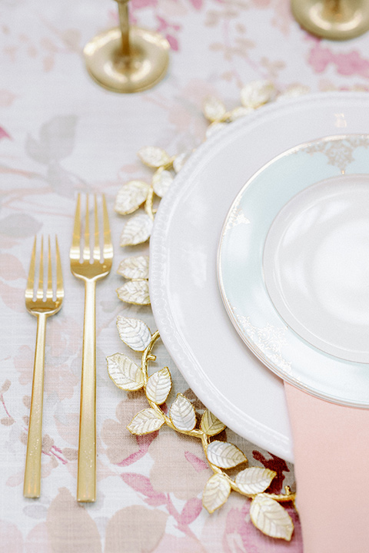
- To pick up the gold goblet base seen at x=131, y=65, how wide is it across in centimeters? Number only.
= 6
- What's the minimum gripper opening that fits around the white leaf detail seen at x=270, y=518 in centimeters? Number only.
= 2
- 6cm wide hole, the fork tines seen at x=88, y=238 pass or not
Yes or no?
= Yes.
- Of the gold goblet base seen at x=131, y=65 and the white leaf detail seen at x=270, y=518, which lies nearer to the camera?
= white leaf detail
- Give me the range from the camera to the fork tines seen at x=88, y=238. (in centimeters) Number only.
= 49
